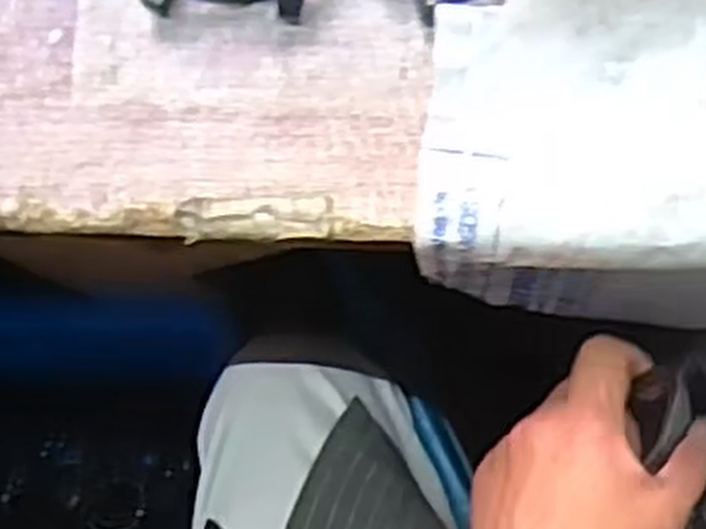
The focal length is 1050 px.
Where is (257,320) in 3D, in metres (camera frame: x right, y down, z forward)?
(-0.064, 0.040, 0.724)

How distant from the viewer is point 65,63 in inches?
16.31

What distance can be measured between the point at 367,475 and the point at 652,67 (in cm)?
27.6

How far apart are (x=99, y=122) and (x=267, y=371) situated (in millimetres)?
240

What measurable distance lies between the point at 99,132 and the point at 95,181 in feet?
0.062

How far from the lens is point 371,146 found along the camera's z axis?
390 mm

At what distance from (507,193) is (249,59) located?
11.0 cm

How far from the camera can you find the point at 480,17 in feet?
1.223

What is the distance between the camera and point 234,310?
0.722 meters

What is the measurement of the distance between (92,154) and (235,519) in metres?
0.235

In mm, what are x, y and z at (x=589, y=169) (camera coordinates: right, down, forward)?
(84, -33, 370)

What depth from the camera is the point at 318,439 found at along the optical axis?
56.9cm

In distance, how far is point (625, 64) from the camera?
1.220 ft

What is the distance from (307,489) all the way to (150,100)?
23.0 centimetres

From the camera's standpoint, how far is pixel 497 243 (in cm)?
37.5

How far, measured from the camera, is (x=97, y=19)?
41.6 cm

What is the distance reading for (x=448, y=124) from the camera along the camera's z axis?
375 mm

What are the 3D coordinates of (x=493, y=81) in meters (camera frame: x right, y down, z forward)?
(0.050, -0.063, 0.373)
